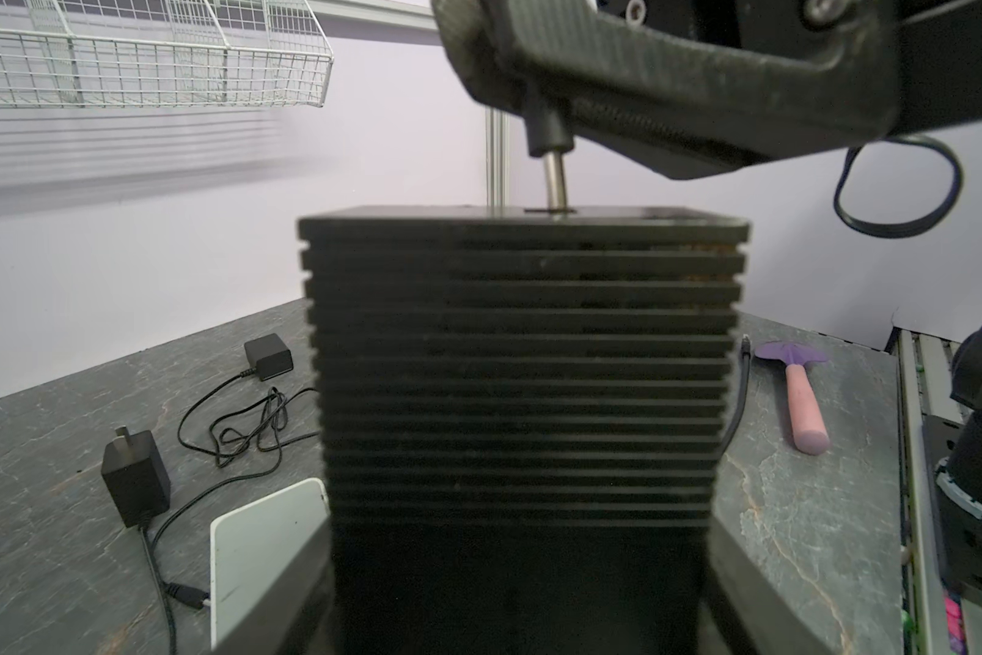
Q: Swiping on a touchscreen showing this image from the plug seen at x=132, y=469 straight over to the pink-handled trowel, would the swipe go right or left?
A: right
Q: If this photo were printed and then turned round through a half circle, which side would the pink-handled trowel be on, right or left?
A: left
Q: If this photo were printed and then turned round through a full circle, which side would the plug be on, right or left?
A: left
